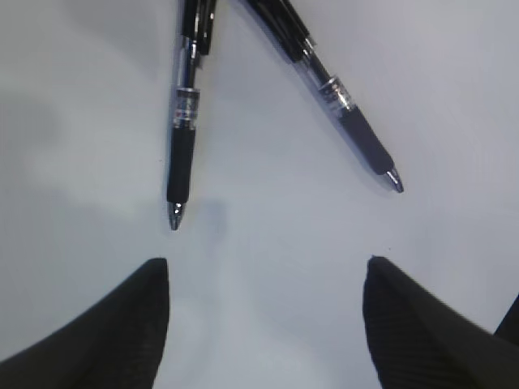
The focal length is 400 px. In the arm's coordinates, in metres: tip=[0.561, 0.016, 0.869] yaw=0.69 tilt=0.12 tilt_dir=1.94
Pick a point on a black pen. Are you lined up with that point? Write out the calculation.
Black pen: pixel (193, 24)
Going straight down, the gripper lands at: (258, 194)
Offset right in the image ≈ -0.031 m
Offset up in the image ≈ 0.084 m
Image right, in the arm's axes = (cos(yaw), sin(yaw)) = (cos(0.69), sin(0.69)) = (0.771, 0.637)
Image up, in the arm's axes = (-sin(yaw), cos(yaw)) = (-0.637, 0.771)
Move = offset right × image right + offset up × image up = -0.031 × (0.771, 0.637) + 0.084 × (-0.637, 0.771) = (-0.077, 0.045) m
Goal = tip + move = (0.561, 0.016) + (-0.077, 0.045) = (0.484, 0.061) m
Length of the move = √((-0.077)² + 0.045²) = 0.089 m
Lined up (within 0.02 m)? 0.089 ≥ 0.02, so no
